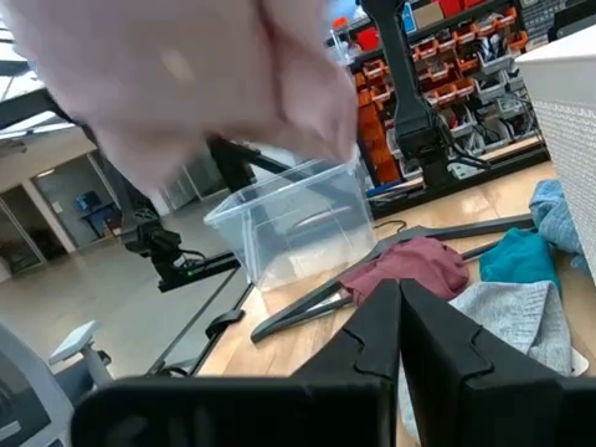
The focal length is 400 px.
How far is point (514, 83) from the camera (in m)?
2.36
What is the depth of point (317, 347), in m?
0.46
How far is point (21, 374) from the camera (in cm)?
125.6
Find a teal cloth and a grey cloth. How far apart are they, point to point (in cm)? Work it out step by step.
Teal cloth: pixel (517, 262), depth ≈ 40.6 cm
Grey cloth: pixel (517, 309), depth ≈ 34.2 cm
Offset across the image ≈ 4.3 cm
Depth offset = 40.6 − 34.2 = 6.4 cm
Total distance = √(offset across the image² + depth offset²) = √(4.3² + 6.4²) = 7.7 cm
